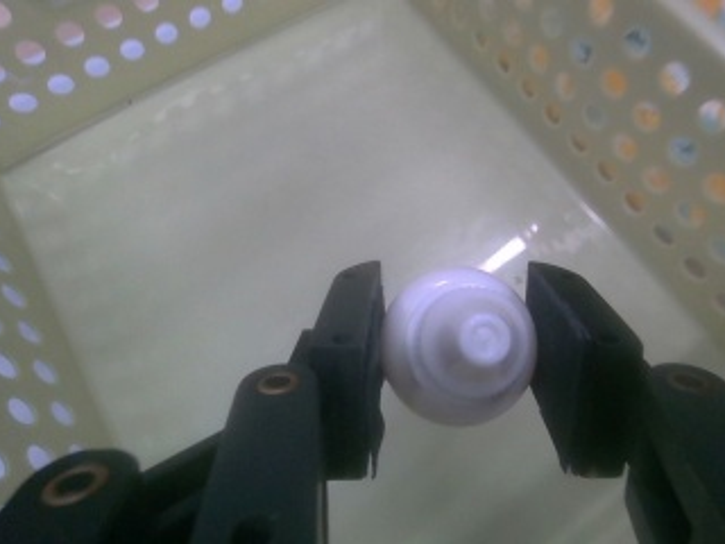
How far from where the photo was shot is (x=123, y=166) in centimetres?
20.8

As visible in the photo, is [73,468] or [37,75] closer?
[73,468]

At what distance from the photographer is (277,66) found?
219 millimetres

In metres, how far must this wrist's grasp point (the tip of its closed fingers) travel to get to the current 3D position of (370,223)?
0.087

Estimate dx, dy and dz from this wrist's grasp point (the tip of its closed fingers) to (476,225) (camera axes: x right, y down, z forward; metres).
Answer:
(0.025, -0.026, 0.077)

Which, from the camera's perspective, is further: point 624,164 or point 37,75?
point 37,75

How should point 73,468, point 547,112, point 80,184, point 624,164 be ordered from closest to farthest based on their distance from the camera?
point 73,468
point 624,164
point 547,112
point 80,184

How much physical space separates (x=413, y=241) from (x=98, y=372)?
0.122 metres

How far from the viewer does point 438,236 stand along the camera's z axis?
18.9 centimetres

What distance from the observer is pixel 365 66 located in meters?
0.216

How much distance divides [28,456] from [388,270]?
0.393ft

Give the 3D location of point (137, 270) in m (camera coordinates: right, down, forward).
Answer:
(-0.084, 0.000, 0.193)

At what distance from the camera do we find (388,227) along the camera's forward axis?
0.192m

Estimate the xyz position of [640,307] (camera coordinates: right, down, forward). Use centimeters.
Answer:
(10.3, 1.3, 17.3)

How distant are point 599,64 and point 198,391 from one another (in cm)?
17.2

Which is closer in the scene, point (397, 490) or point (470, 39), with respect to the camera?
point (397, 490)

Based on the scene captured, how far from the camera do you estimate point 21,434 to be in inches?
5.46

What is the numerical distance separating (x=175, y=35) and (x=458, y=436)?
0.191 metres

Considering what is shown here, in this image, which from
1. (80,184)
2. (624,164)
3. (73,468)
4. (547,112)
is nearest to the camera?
(73,468)

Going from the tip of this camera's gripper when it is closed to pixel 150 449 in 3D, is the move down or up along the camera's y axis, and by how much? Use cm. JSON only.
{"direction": "down", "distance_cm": 5.2}

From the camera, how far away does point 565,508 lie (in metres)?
0.155

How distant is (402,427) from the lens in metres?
0.167

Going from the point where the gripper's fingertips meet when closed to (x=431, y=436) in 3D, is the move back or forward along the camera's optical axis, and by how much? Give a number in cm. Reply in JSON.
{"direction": "forward", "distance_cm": 5.3}

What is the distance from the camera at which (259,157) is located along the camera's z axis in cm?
20.6

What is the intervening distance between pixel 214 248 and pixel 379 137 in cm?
8.0

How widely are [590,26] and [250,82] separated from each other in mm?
139

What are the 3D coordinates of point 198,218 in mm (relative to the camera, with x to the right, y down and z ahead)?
(-64, -21, 199)
